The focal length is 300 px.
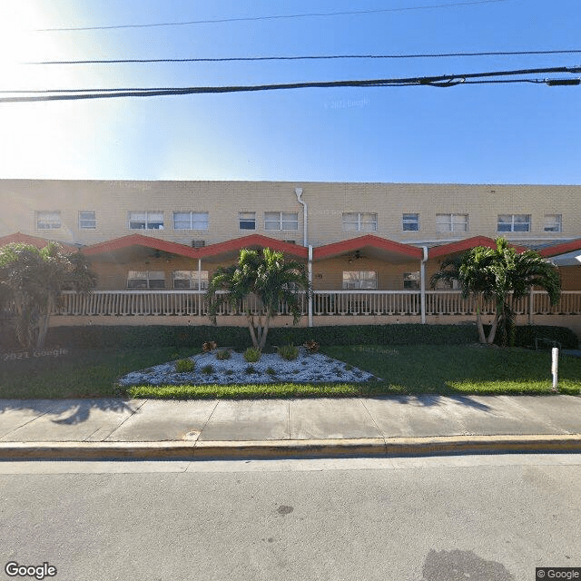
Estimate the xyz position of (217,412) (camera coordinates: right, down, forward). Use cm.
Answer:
(-121, 202, 488)

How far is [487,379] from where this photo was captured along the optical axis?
6324 mm

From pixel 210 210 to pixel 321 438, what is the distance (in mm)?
11943

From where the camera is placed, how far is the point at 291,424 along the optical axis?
14.4 ft

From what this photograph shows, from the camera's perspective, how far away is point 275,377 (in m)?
6.57

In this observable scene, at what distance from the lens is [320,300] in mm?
10859

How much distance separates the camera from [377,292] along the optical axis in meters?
10.6

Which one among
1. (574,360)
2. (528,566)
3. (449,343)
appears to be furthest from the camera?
(449,343)

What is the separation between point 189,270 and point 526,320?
1352 cm

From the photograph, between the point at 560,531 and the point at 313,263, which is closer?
the point at 560,531

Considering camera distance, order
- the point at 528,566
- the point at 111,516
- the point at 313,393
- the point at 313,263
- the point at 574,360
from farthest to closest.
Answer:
the point at 313,263 → the point at 574,360 → the point at 313,393 → the point at 111,516 → the point at 528,566

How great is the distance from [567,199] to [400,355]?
13.0 metres

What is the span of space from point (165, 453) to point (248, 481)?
4.13 ft

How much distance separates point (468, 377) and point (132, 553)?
6594 millimetres

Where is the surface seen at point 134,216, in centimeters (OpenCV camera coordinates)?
(-720, -342, 1366)

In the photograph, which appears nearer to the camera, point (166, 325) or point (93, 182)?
point (166, 325)

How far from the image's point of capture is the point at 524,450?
152 inches

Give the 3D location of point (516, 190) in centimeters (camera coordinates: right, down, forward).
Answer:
(1074, -476, 1399)

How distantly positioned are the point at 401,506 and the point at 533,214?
16.3 m

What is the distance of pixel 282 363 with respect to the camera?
754 cm

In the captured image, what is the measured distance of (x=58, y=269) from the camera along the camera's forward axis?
27.1 ft

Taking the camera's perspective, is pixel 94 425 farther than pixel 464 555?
Yes

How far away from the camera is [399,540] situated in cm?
244
